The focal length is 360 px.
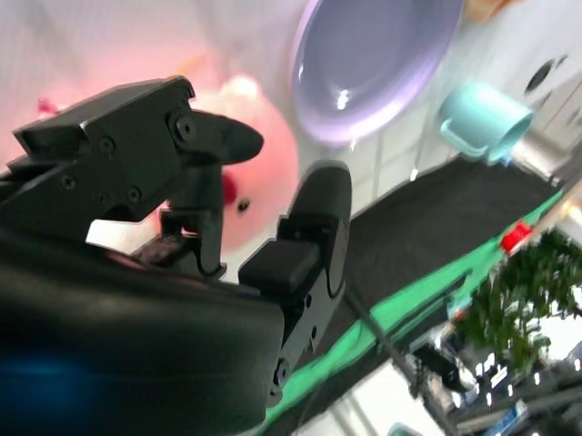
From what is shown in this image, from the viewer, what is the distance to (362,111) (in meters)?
0.377

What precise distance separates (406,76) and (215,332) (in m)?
0.373

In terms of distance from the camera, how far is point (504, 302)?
189.09 inches

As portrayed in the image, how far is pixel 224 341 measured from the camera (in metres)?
0.072

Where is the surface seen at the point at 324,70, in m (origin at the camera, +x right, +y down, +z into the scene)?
(0.028, -0.135, 0.321)

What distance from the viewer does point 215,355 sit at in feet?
0.233

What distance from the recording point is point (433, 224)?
956 mm

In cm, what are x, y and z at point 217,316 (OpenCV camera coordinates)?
(-1.5, 1.9, 7.1)

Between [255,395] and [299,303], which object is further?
[299,303]

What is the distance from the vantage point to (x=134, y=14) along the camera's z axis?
211 mm

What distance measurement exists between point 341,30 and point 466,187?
849 millimetres

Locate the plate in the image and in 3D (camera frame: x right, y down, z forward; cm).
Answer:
(373, 64), at (7.8, -15.3, 35.1)

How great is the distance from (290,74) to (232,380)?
0.259 metres

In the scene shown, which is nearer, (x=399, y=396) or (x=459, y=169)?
(x=459, y=169)

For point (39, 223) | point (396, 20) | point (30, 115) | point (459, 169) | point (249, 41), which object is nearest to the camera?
point (39, 223)

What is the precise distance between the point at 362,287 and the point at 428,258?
7.76 inches

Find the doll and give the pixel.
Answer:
(265, 182)

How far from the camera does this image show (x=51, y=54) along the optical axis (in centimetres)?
20.0

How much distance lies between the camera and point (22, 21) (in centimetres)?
18.3
